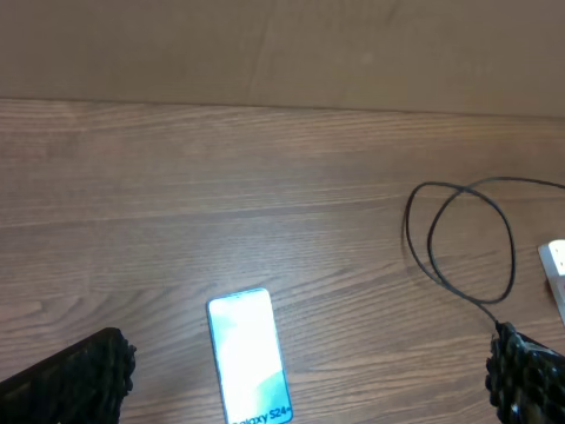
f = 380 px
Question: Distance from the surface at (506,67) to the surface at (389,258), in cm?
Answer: 35.3

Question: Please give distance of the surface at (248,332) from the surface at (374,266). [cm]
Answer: 20.0

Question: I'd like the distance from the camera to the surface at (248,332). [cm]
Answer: 46.6

